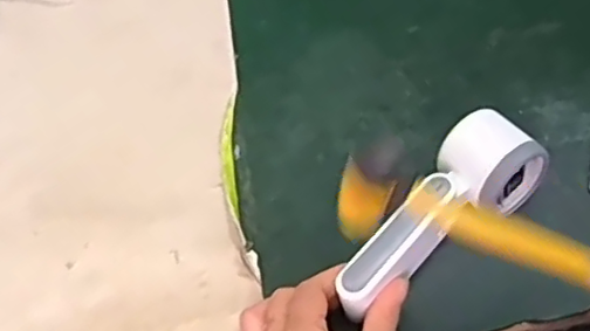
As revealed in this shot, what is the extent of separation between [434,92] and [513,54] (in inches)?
3.04

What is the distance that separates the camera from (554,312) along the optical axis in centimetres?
43.1

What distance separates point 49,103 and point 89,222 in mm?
124

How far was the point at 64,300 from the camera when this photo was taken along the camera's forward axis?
19.29 inches

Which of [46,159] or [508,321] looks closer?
[508,321]

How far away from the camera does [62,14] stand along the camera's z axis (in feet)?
2.163

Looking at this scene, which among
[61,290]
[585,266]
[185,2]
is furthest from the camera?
[185,2]

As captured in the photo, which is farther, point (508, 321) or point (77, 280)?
point (77, 280)

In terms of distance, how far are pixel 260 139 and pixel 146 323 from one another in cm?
15.5

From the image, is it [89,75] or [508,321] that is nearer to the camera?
[508,321]

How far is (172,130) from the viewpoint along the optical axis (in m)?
0.559

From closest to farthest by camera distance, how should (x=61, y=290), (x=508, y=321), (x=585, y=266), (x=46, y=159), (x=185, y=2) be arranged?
1. (x=585, y=266)
2. (x=508, y=321)
3. (x=61, y=290)
4. (x=46, y=159)
5. (x=185, y=2)

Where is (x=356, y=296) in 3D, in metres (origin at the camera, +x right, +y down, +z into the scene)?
(0.037, 0.077, 0.420)

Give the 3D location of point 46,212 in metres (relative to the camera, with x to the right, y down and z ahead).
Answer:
(-0.169, 0.033, 0.529)

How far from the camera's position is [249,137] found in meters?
0.549

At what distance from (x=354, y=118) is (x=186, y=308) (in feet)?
0.611

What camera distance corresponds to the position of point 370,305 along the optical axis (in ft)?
1.389

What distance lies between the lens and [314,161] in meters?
0.521

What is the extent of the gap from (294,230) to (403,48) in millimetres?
196

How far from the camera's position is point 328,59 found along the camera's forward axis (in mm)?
593

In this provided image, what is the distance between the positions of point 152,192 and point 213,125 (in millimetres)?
70

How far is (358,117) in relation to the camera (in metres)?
0.551

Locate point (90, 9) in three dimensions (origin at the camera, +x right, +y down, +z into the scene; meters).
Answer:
(-0.173, -0.134, 0.660)
